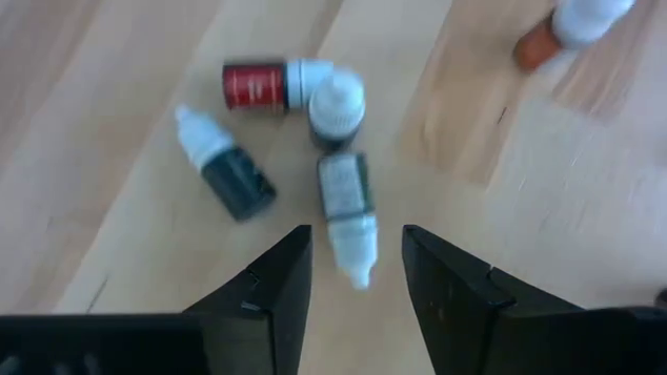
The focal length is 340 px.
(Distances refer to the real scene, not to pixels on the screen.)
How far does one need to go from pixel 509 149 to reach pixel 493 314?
101mm

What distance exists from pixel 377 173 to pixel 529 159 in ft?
0.21

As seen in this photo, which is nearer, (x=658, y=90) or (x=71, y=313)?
(x=71, y=313)

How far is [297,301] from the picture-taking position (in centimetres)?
7.7

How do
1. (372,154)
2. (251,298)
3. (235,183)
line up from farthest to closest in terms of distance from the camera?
(372,154) → (235,183) → (251,298)

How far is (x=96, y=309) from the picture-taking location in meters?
0.13

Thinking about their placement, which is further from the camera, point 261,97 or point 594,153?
point 594,153

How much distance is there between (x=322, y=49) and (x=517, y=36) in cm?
8.6

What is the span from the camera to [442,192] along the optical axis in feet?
0.46

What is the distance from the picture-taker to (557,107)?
0.15m

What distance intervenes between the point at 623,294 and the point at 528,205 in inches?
2.05

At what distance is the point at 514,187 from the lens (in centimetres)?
14.1

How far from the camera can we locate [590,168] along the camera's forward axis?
0.14 metres

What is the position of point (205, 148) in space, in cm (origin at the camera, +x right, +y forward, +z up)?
(-4.4, 11.8, 1.3)

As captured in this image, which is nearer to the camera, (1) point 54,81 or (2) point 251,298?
(2) point 251,298

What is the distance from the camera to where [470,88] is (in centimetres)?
14.5

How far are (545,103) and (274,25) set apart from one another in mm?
120

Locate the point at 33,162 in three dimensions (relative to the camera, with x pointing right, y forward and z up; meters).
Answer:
(-0.116, 0.130, 0.010)

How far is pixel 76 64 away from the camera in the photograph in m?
0.14

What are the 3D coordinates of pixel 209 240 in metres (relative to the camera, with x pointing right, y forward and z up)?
(-0.048, 0.132, -0.020)

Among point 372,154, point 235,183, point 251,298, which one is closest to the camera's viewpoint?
point 251,298

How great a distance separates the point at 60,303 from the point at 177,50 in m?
0.11

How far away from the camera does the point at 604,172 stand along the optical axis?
0.473ft
